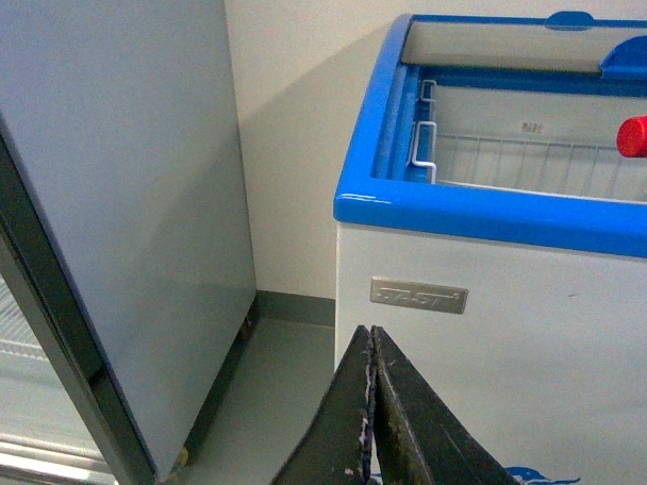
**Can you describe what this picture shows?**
A dark pointed gripper reaches in from the bottom of the view toward a pale, freezer-like chest with coloured trim, next to a tall grey unit and a plain light wall.

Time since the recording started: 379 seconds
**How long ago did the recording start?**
379 seconds ago

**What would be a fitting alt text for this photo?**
A white chest with a bright blue rim stands beside a tall grey cabinet.

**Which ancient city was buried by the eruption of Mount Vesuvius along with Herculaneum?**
Pompeii was buried along with Herculaneum.

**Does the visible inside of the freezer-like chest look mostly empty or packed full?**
It looks mostly empty.

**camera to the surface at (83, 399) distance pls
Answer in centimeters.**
Approximately 54.8 cm.

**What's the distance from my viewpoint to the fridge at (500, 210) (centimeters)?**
Somewhere near 26.9 cm.

